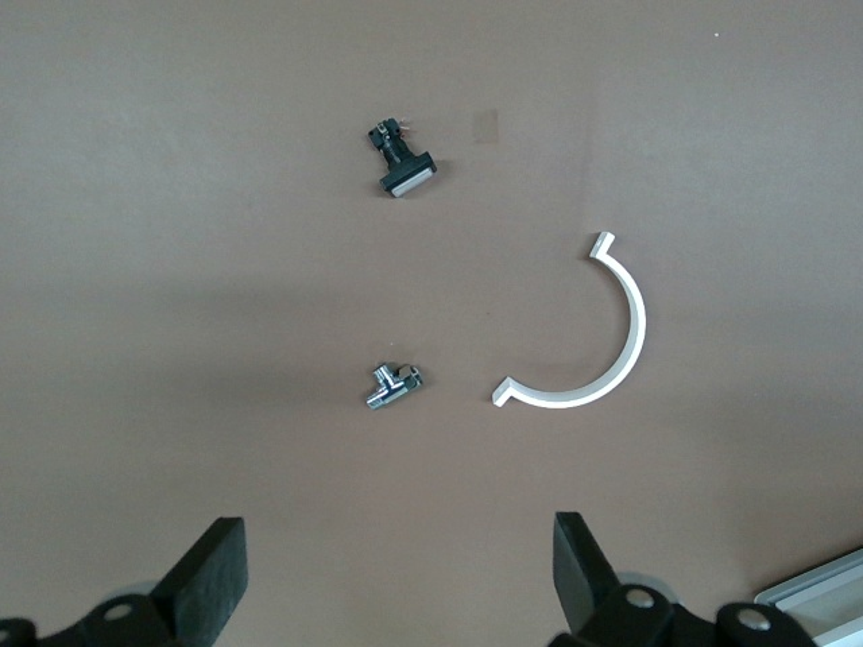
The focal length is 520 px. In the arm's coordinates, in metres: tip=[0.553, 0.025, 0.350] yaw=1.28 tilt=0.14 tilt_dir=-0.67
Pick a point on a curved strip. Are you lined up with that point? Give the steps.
Curved strip: at (510, 390)
Going straight down, the gripper lands at: (443, 314)
Error right in the image ≈ 0.065 m
Error up in the image ≈ -0.074 m
Image right, in the arm's axes = (cos(yaw), sin(yaw)) = (cos(1.28), sin(1.28)) = (0.287, 0.958)
Image up, in the arm's axes = (-sin(yaw), cos(yaw)) = (-0.958, 0.287)
Move = error right * image right + error up * image up = 0.065 * (0.287, 0.958) + (-0.074) * (-0.958, 0.287) = (0.090, 0.041) m
New position = tip + move = (0.553, 0.025) + (0.090, 0.041) = (0.643, 0.066) m
Distance to move = sqrt(0.090^2 + 0.041^2) = 0.099 m
Lined up (within 0.02 m)? 0.099 >= 0.02, so no
